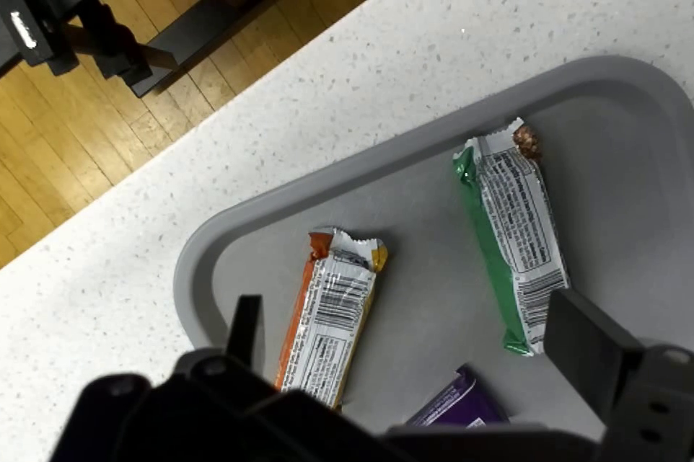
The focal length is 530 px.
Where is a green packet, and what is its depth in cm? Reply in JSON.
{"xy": [501, 188], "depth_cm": 28.1}
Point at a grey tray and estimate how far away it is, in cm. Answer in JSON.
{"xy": [604, 107], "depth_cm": 28.7}
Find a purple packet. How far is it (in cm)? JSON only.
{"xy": [463, 406], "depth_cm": 32.8}
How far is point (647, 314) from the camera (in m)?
0.323
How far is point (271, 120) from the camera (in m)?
0.299
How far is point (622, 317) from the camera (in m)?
0.324
